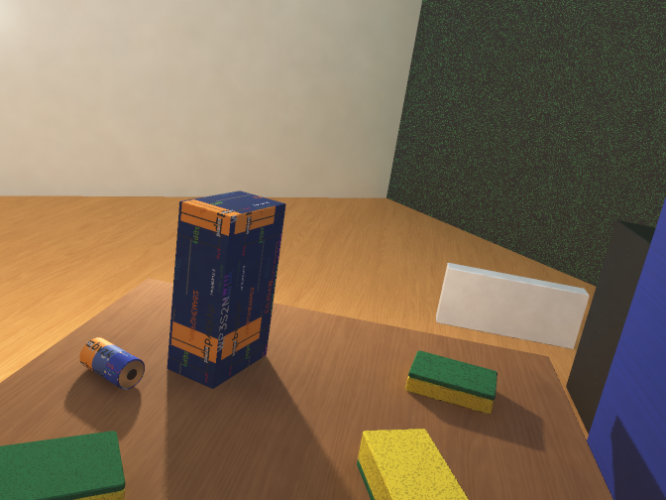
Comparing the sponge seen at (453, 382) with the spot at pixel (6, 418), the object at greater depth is the sponge seen at (453, 382).
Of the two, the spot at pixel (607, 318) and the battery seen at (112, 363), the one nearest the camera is the battery seen at (112, 363).
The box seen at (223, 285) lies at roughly 0.589 m from the camera.
